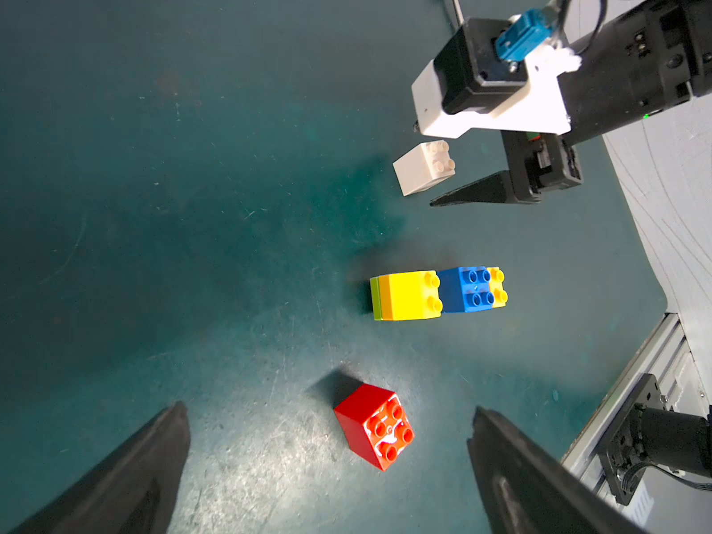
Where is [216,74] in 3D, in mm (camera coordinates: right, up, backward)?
(-103, 133, -208)

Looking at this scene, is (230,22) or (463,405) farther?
(463,405)

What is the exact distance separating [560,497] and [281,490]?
174 mm

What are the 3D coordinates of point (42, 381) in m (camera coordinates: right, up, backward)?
(-0.155, -0.053, -0.136)

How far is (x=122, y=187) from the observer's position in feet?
0.545

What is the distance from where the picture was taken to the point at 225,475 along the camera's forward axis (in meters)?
0.173

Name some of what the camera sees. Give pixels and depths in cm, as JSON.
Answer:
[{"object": "red brick", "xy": [375, 426], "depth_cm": 18.8}]

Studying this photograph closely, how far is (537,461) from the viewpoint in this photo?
76 mm

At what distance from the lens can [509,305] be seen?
345 mm

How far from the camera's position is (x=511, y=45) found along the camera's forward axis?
14.5cm

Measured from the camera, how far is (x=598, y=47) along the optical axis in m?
0.182

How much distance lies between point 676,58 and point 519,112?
8.1 centimetres

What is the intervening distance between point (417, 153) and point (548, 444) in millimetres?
318

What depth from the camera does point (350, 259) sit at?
24.4 centimetres

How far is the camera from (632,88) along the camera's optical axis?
0.172m

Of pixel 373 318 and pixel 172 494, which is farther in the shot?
pixel 373 318

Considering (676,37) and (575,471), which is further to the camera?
(575,471)

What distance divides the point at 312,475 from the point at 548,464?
0.557 feet
